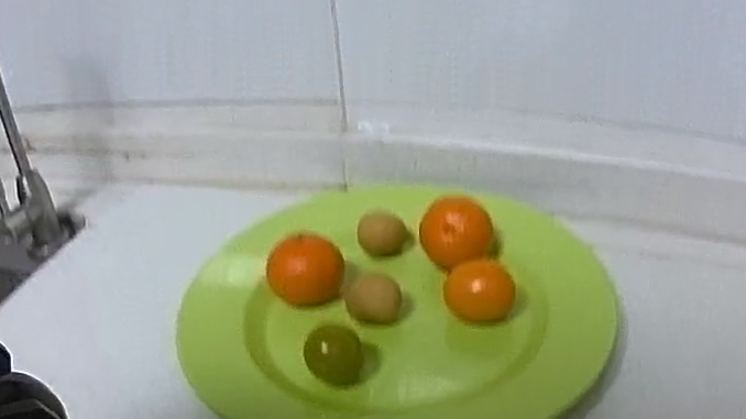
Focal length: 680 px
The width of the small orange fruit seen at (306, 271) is 4.1 centimeters.
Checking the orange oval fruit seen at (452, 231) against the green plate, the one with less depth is the green plate.
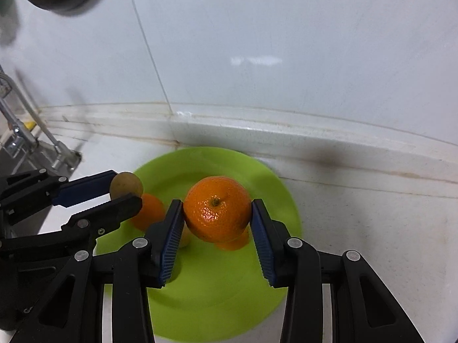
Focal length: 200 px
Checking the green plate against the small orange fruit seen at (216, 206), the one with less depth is the small orange fruit.
